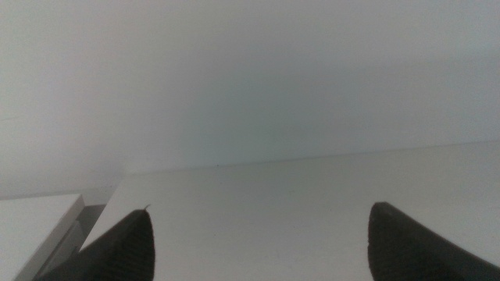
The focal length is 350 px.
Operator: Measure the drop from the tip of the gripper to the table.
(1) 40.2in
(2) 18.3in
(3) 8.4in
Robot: 3
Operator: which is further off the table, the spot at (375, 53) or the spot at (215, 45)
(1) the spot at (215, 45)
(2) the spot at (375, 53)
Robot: 1
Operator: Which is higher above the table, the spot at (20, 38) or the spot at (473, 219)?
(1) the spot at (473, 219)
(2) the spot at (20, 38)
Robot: 2
